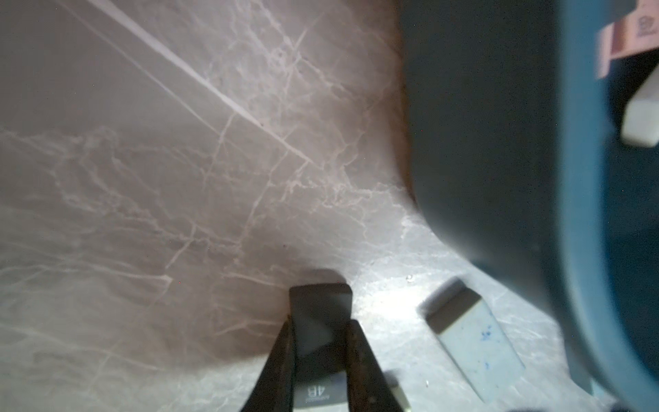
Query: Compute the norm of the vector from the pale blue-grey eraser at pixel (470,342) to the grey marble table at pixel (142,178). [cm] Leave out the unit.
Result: 14.5
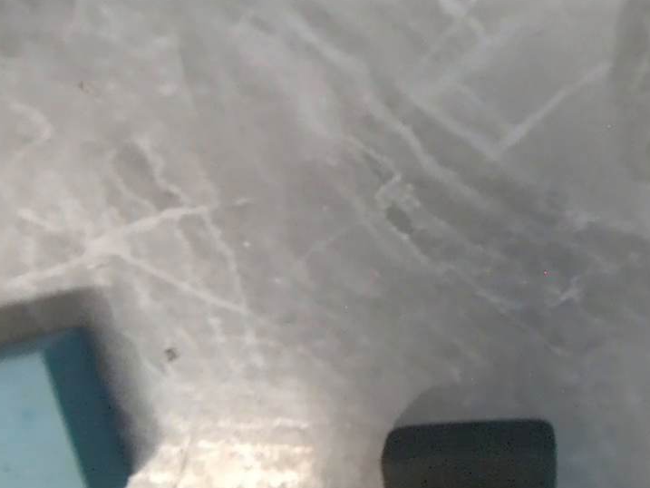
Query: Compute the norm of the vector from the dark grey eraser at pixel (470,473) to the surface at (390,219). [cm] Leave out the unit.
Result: 3.6
